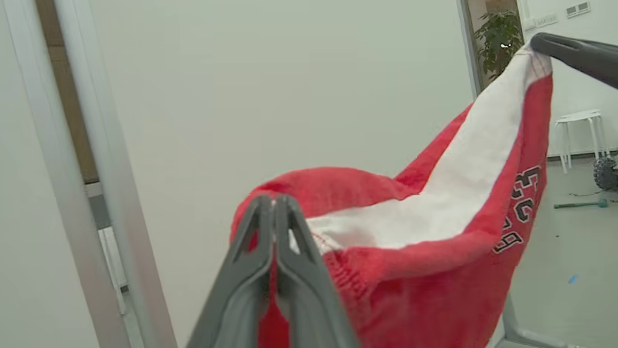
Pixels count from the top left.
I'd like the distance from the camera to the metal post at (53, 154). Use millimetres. 377 millimeters
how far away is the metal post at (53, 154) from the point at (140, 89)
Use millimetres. 132 millimeters
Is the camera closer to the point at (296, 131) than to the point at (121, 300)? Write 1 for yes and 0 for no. 0
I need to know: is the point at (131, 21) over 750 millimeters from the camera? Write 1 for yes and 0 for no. 0
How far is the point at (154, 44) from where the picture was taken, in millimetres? 465 millimeters
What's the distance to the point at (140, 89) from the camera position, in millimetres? 447 millimeters
